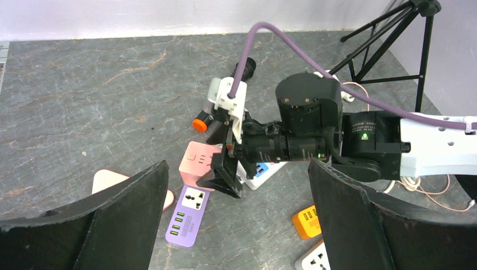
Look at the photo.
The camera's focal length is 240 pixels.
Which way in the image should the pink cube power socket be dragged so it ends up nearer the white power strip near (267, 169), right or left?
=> right
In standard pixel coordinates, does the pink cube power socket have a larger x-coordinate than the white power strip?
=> no
